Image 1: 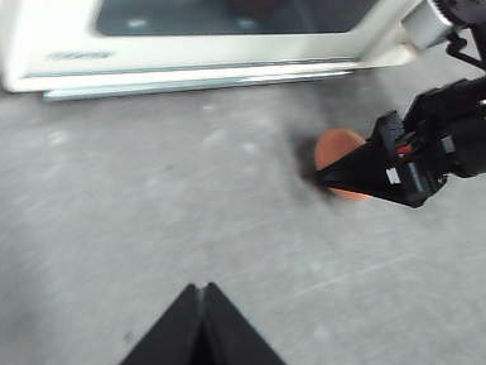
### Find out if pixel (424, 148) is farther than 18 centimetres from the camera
yes

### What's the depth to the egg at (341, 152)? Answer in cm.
roughly 44.8 centimetres

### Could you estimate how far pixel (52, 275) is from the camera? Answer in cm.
roughly 32.6 centimetres

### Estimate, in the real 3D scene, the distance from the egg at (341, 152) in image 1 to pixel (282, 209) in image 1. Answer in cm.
roughly 6.6 centimetres

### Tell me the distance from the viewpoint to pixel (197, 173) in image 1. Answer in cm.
roughly 41.1 centimetres

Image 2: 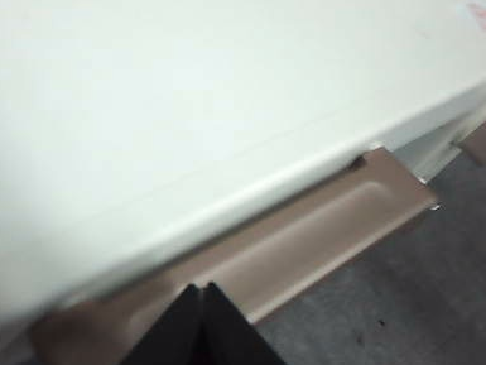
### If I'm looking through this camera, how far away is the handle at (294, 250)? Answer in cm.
roughly 17.3 centimetres

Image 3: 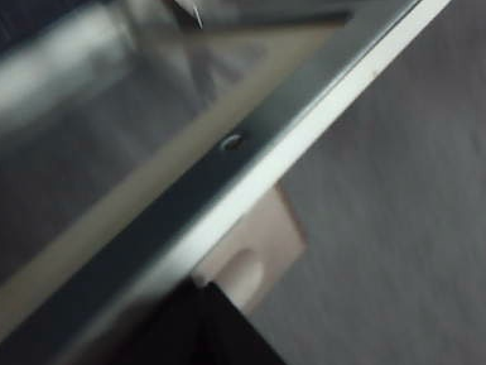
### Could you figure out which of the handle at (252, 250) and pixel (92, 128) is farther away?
pixel (92, 128)

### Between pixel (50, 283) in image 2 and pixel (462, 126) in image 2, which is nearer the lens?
pixel (50, 283) in image 2

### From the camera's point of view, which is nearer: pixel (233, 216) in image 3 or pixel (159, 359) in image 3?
pixel (159, 359) in image 3

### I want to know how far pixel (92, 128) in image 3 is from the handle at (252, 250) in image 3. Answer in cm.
roughly 18.2 centimetres

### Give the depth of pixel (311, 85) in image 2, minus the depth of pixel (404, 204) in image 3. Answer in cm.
-15.1 centimetres

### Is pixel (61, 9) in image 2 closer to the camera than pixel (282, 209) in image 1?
yes

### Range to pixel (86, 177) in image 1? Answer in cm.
roughly 36.8 centimetres

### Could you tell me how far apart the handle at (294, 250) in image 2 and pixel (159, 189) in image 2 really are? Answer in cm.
roughly 4.7 centimetres

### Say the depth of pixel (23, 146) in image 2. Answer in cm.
roughly 14.4 centimetres

